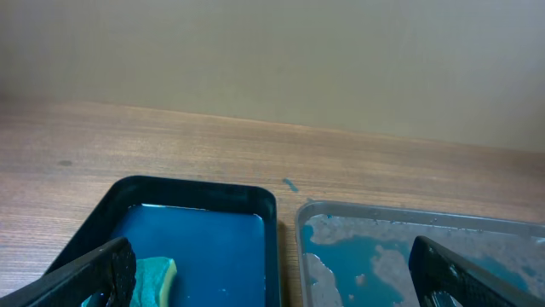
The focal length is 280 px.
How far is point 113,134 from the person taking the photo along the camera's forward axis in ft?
1.534

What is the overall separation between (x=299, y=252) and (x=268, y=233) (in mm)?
40

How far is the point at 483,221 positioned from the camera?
1.268 ft

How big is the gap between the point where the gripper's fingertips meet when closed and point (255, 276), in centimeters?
20.0

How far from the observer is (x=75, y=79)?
0.544m

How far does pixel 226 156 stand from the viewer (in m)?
0.460

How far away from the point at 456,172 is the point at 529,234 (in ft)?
0.521

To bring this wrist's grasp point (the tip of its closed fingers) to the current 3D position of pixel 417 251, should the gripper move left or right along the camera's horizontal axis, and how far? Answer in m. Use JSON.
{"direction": "right", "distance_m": 0.048}

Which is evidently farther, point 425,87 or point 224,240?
point 425,87

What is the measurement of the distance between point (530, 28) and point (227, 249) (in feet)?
2.302

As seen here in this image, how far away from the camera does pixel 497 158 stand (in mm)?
622

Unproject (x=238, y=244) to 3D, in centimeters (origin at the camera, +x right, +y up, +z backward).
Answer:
(-3.9, -10.0, -30.6)

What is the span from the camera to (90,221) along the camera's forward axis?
26.4 centimetres

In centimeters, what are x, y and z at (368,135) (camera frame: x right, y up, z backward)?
(21.4, 4.3, -62.4)

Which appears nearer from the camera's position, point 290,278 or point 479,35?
point 290,278

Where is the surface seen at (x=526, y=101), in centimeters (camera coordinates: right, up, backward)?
(57.9, 11.9, -62.6)

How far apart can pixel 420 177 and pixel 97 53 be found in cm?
64.3

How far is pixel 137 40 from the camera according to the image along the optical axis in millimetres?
514

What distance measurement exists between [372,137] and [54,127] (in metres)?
0.608

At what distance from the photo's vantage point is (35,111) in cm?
49.3

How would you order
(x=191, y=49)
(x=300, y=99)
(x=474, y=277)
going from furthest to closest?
(x=300, y=99) → (x=191, y=49) → (x=474, y=277)

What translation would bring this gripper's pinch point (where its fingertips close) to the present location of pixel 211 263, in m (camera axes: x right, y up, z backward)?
(-0.062, -0.077, -0.185)

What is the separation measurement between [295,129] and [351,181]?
191 mm

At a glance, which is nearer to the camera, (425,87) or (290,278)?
(290,278)

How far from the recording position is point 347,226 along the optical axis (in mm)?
354

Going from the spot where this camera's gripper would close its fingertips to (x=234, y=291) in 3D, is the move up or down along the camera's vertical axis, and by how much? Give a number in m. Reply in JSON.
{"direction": "down", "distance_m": 0.095}

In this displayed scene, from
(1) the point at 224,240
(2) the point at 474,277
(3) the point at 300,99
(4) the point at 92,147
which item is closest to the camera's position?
(2) the point at 474,277
